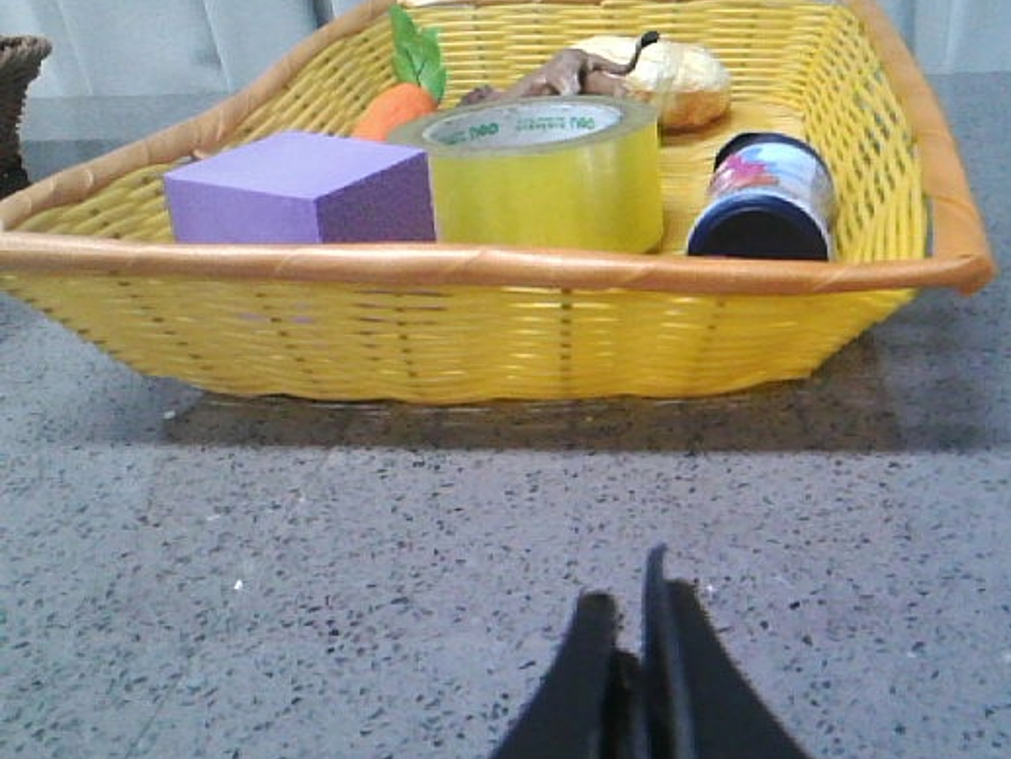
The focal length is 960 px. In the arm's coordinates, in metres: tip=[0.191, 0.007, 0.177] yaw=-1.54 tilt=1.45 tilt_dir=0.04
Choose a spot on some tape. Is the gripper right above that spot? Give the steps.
Tape: at (546, 169)
Going straight down, the gripper lands: below the picture
Gap right in the picture: about -0.031 m
Gap up in the picture: about 0.262 m
Picture right, in the arm's axes = (cos(yaw), sin(yaw)) = (cos(-1.54), sin(-1.54)) = (0.031, -1.000)
Picture up, in the arm's axes = (-sin(yaw), cos(yaw)) = (1.000, 0.031)
Move = gap right * picture right + gap up * picture up = -0.031 * (0.031, -1.000) + 0.262 * (1.000, 0.031) = (0.261, 0.039) m
Target = tip + move = (0.191, 0.007) + (0.261, 0.039) = (0.452, 0.046) m
Distance to move = sqrt(0.261^2 + 0.039^2) = 0.264 m
Lined up (within 0.02 m)? 0.264 >= 0.02, so no
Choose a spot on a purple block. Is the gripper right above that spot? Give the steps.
Purple block: at (292, 190)
Going straight down, the gripper lands: below the picture
Gap right in the picture: about -0.101 m
Gap up in the picture: about 0.197 m
Picture right, in the arm's axes = (cos(yaw), sin(yaw)) = (cos(-1.54), sin(-1.54)) = (0.031, -1.000)
Picture up, in the arm's axes = (-sin(yaw), cos(yaw)) = (1.000, 0.031)
Move = gap right * picture right + gap up * picture up = -0.101 * (0.031, -1.000) + 0.197 * (1.000, 0.031) = (0.194, 0.107) m
Target = tip + move = (0.191, 0.007) + (0.194, 0.107) = (0.385, 0.114) m
Distance to move = sqrt(0.194^2 + 0.107^2) = 0.222 m
Lined up (within 0.02 m)? 0.222 >= 0.02, so no
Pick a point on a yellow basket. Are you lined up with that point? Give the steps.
Yellow basket: at (587, 345)
Going straight down, the gripper lands: below the picture
Gap right in the picture: about -0.015 m
Gap up in the picture: about 0.163 m
Picture right, in the arm's axes = (cos(yaw), sin(yaw)) = (cos(-1.54), sin(-1.54)) = (0.031, -1.000)
Picture up, in the arm's axes = (-sin(yaw), cos(yaw)) = (1.000, 0.031)
Move = gap right * picture right + gap up * picture up = -0.015 * (0.031, -1.000) + 0.163 * (1.000, 0.031) = (0.163, 0.020) m
Target = tip + move = (0.191, 0.007) + (0.163, 0.020) = (0.354, 0.027) m
Distance to move = sqrt(0.163^2 + 0.020^2) = 0.164 m
Lined up (within 0.02 m)? 0.164 >= 0.02, so no
